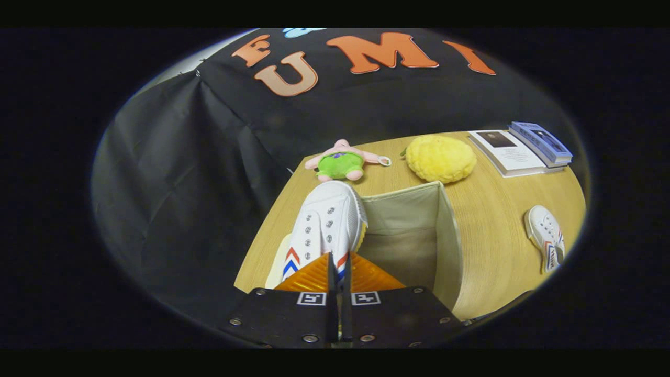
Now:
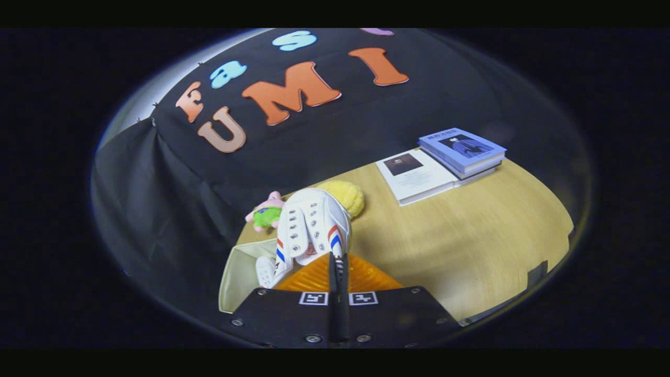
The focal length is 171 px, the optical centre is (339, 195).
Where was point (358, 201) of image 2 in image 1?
[474, 162]
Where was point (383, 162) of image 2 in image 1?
[476, 133]
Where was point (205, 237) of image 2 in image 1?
[237, 186]
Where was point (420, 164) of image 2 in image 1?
[513, 144]
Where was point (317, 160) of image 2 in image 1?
[397, 114]
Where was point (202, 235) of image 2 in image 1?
[234, 184]
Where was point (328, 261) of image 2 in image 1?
on the gripper
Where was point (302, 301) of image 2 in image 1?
on the gripper
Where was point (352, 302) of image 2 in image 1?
on the gripper
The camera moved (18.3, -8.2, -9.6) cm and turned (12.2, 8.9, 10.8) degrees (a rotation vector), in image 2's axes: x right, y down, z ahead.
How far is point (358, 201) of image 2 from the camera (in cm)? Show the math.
In image 1: (474, 162)
Lens distortion: too large to triangulate
Depth ≈ 43.5 cm
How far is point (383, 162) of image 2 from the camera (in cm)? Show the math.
In image 1: (476, 133)
Lens distortion: too large to triangulate
Depth ≈ 61.0 cm
